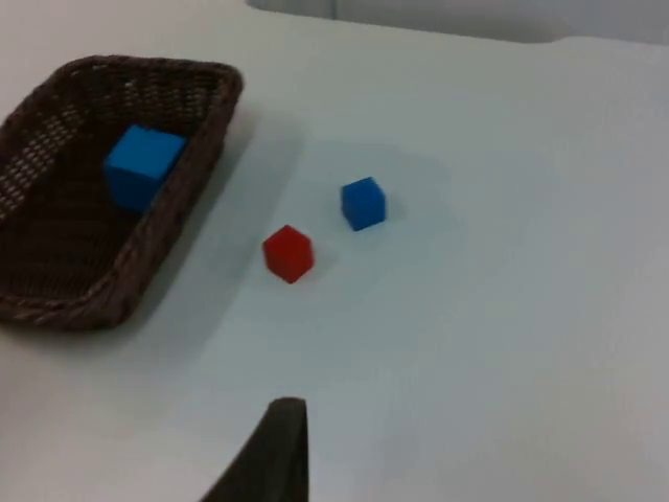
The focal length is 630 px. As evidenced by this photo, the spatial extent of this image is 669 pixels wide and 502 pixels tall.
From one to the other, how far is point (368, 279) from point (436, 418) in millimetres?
128

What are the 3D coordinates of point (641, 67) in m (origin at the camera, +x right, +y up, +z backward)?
(0.316, 0.207, -0.660)

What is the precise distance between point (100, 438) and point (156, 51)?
48.8cm

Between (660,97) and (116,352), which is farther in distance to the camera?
(660,97)

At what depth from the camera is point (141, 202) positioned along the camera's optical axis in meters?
0.535

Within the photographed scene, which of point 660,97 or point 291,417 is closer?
point 291,417

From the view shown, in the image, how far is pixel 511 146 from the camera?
59.3cm

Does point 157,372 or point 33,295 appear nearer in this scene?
point 157,372

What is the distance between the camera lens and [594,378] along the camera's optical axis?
1.414ft

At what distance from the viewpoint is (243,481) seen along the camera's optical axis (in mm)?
84

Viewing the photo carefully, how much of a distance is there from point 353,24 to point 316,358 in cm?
46.6

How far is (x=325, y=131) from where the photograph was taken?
628 millimetres

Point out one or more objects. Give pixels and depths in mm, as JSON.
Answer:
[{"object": "small blue block", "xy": [362, 201], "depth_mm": 519}, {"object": "red block", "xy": [286, 253], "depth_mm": 488}, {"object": "large blue block", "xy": [142, 162], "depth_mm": 513}, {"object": "basket", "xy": [193, 173], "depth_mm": 519}]

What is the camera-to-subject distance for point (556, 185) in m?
0.556

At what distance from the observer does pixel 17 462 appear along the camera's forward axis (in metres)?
0.420

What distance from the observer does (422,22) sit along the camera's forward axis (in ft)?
2.508

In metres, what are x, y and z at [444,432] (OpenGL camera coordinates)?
(0.072, -0.106, -0.413)

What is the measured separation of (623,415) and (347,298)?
20.4 centimetres
